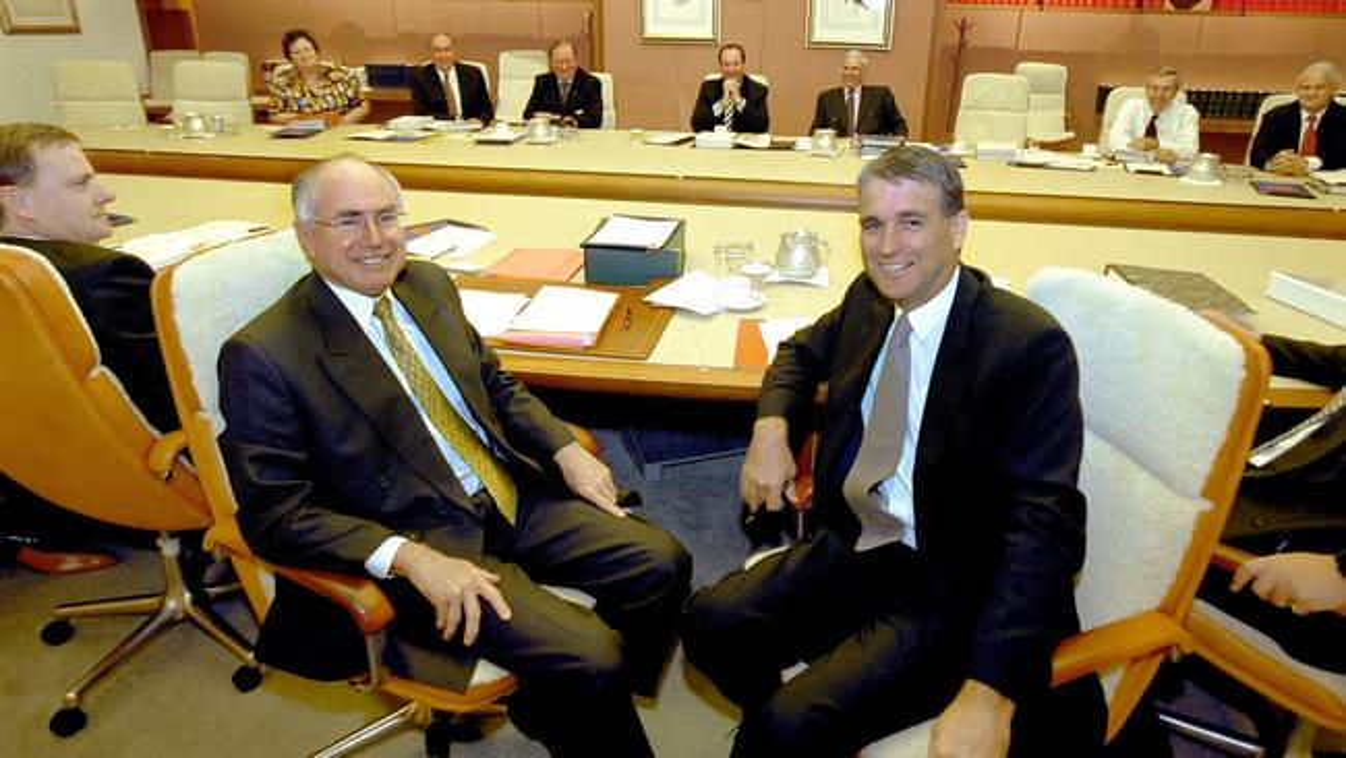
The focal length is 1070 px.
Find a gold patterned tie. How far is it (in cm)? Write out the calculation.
Location: (448, 415)
Edge pixels: (375, 303), (514, 512)
Size in the image = √((514 − 375)² + (512 − 303)²) = 251 px
Real size ≈ 44.5 cm
Distance = focal length × real size / size in the image = 1070 × 44.5 / 251 = 189.7 cm
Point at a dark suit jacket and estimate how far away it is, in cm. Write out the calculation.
Location: (966, 467)
Edge pixels: (862, 276), (1048, 682)
Size in the image = √((1048 − 862)² + (682 − 276)²) = 447 px
Real size ≈ 67.2 cm
Distance = focal length × real size / size in the image = 1070 × 67.2 / 447 = 160.9 cm
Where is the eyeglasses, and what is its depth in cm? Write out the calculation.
Location: (363, 220)
Edge pixels: (313, 222), (400, 220)
Size in the image = √((400 − 313)² + (222 − 220)²) = 87 px
Real size ≈ 14.5 cm
Distance = focal length × real size / size in the image = 1070 × 14.5 / 87 = 178.3 cm
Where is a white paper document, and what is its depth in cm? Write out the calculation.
Location: (187, 241)
Edge pixels: (123, 251), (264, 224)
Size in the image = √((264 − 123)² + (251 − 224)²) = 144 px
Real size ≈ 34.8 cm
Distance = focal length × real size / size in the image = 1070 × 34.8 / 144 = 258.6 cm
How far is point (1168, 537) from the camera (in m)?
1.487
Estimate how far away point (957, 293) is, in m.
1.671
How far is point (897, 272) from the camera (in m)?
1.676
